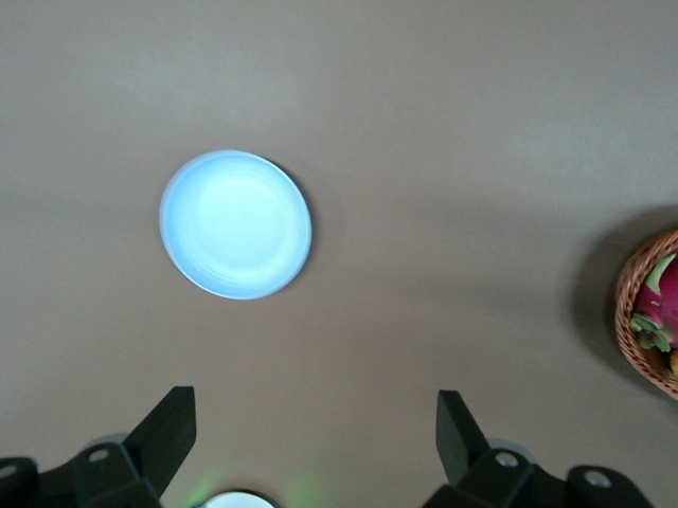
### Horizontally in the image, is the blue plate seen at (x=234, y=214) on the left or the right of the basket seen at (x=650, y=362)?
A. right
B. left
B. left

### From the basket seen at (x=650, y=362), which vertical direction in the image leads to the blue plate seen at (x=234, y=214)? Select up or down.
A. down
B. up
B. up

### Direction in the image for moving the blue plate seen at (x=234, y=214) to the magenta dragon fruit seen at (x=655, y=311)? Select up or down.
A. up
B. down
B. down

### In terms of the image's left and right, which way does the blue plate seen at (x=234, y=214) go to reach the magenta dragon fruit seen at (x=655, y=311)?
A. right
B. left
A. right

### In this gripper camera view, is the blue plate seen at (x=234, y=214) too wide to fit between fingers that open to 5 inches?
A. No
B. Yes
B. Yes

